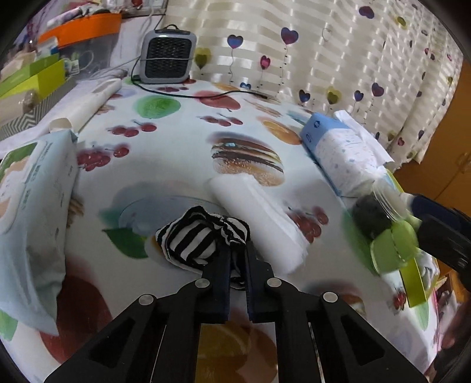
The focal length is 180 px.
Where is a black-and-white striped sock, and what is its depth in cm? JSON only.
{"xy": [194, 239], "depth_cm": 11.1}
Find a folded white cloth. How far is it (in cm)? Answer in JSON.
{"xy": [258, 212], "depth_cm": 14.6}
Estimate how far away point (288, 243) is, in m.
0.14
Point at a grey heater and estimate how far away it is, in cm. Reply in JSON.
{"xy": [167, 56], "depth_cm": 27.1}
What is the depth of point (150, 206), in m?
0.14
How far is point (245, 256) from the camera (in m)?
0.10
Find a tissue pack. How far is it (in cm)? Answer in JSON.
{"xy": [344, 159], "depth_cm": 20.7}
